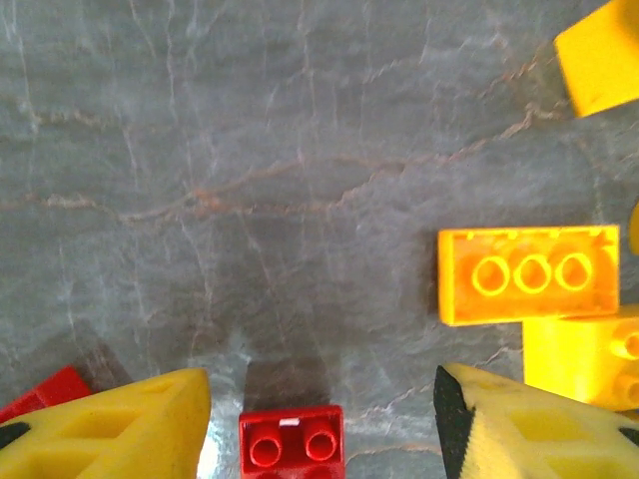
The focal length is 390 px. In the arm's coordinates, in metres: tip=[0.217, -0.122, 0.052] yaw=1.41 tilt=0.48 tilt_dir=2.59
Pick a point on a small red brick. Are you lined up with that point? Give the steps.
Small red brick: pixel (294, 444)
Where the gripper would land: (296, 340)
Gap right in the image ≈ -0.003 m
Gap up in the image ≈ -0.026 m
Image right, in the arm's axes = (cos(yaw), sin(yaw)) = (cos(1.41), sin(1.41)) = (0.160, 0.987)
Image up, in the arm's axes = (-sin(yaw), cos(yaw)) = (-0.987, 0.160)
Move = gap right · image right + gap up · image up = -0.003 · (0.160, 0.987) + (-0.026) · (-0.987, 0.160) = (0.025, -0.007) m
Goal = tip + move = (0.217, -0.122) + (0.025, -0.007) = (0.242, -0.129) m
Distance to move = √(0.025² + (-0.007)²) = 0.026 m
Lined up (within 0.02 m)? 0.026 ≥ 0.02, so no
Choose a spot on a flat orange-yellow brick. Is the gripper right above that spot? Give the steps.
Flat orange-yellow brick: pixel (527, 272)
Where the gripper would land: (296, 340)
Gap right in the image ≈ 0.079 m
Gap up in the image ≈ 0.023 m
Image right, in the arm's axes = (cos(yaw), sin(yaw)) = (cos(1.41), sin(1.41)) = (0.160, 0.987)
Image up, in the arm's axes = (-sin(yaw), cos(yaw)) = (-0.987, 0.160)
Move = gap right · image right + gap up · image up = 0.079 · (0.160, 0.987) + 0.023 · (-0.987, 0.160) = (-0.010, 0.082) m
Goal = tip + move = (0.217, -0.122) + (-0.010, 0.082) = (0.207, -0.040) m
Distance to move = √((-0.010)² + 0.082²) = 0.083 m
Lined up (within 0.02 m)? 0.083 ≥ 0.02, so no
